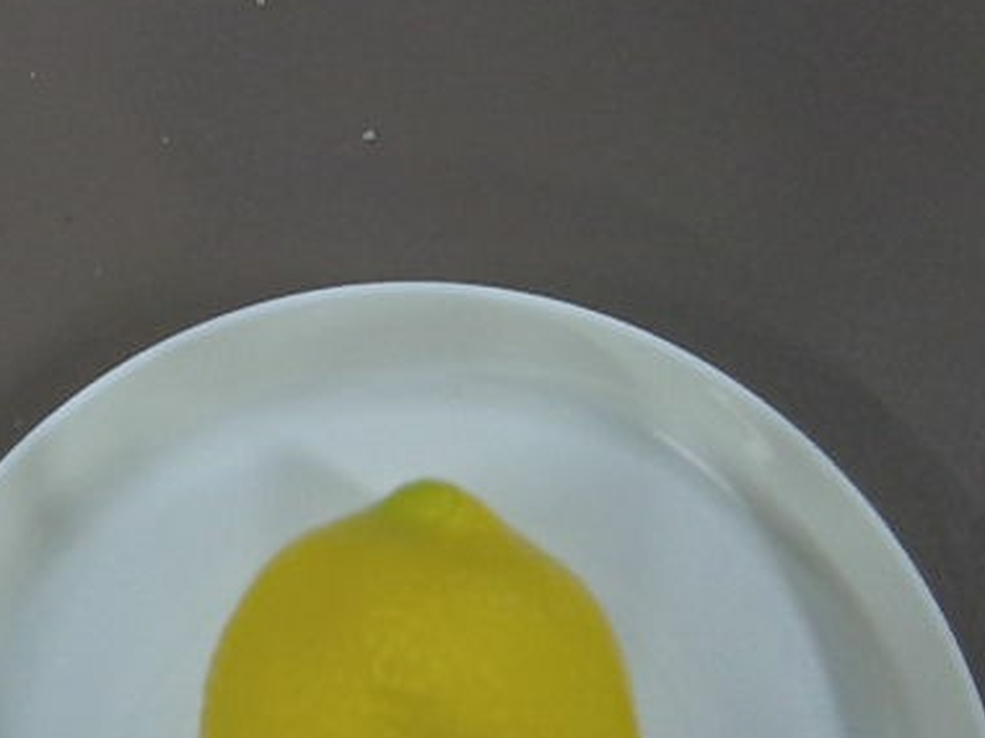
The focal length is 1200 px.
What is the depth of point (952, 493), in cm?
21.3
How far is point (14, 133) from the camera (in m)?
0.22
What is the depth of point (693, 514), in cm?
20.6
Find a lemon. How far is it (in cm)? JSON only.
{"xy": [416, 718], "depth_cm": 15.2}
